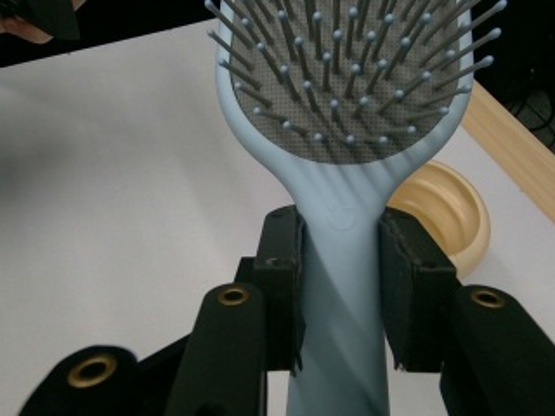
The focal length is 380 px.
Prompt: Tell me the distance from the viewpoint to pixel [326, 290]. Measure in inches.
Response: 3

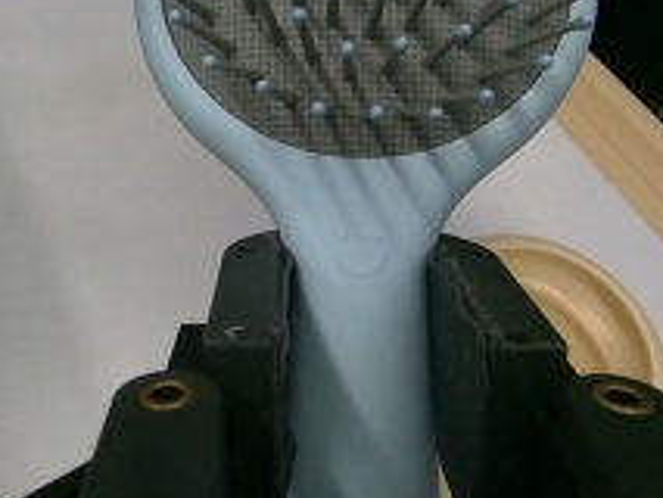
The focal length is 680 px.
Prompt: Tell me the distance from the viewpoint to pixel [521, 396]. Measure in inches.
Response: 3

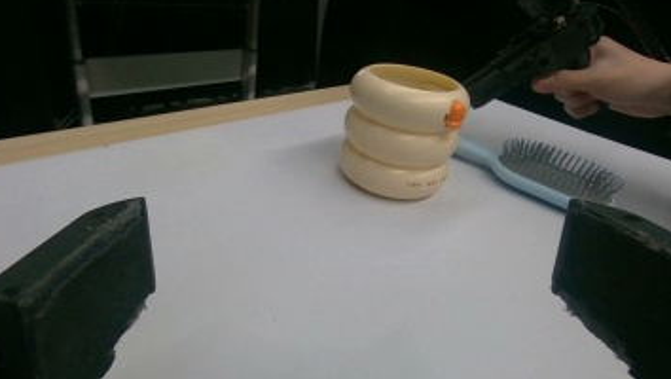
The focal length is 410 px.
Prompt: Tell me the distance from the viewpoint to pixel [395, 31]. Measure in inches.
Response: 56

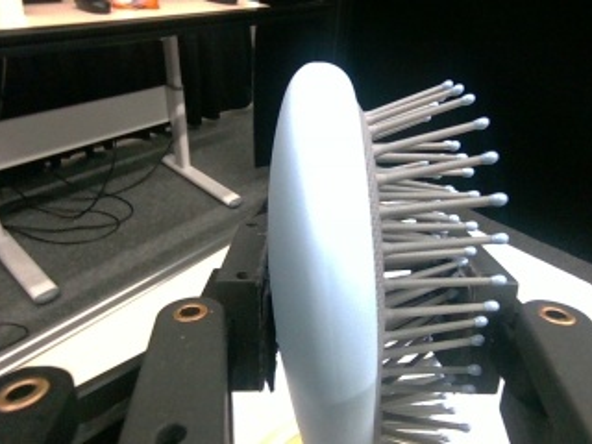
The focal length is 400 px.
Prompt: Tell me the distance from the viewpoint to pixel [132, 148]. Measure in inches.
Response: 77

